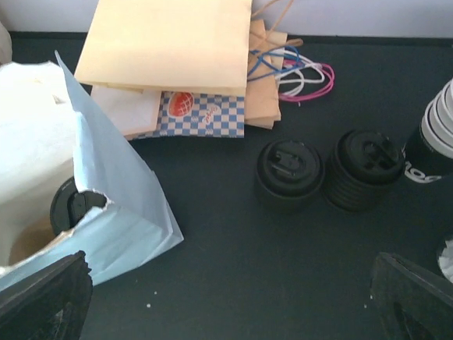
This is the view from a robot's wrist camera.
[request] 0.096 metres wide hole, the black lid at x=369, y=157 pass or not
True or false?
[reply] true
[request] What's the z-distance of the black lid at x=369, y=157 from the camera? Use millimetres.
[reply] The depth is 370 millimetres.
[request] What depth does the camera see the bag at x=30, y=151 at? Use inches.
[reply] The camera is 12.3 inches from the bag at x=30, y=151.
